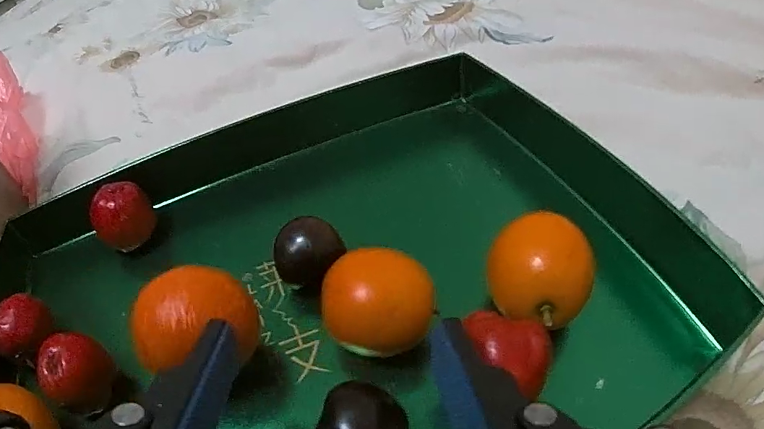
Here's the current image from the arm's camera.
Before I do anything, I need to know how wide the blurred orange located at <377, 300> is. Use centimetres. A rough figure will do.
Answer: Something like 4 cm.
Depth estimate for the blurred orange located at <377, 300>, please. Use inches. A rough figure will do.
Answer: 5 in from the camera.
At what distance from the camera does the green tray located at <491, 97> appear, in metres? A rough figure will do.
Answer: Its depth is about 0.24 m.
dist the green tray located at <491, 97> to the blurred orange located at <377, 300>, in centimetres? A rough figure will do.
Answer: Roughly 16 cm in a straight line.
